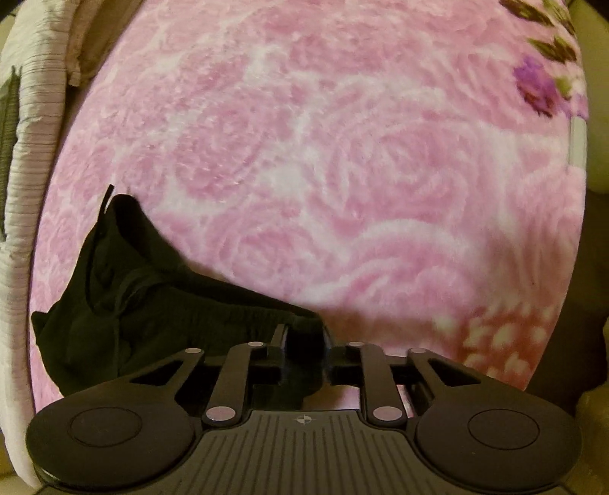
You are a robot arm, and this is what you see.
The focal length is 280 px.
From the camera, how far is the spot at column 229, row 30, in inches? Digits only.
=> 10.0
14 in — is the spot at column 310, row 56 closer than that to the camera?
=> Yep.
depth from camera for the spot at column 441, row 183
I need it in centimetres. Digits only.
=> 16.9
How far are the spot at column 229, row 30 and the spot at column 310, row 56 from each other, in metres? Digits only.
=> 0.148
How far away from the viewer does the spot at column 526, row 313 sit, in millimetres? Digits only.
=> 144
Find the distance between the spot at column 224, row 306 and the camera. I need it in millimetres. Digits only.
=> 186
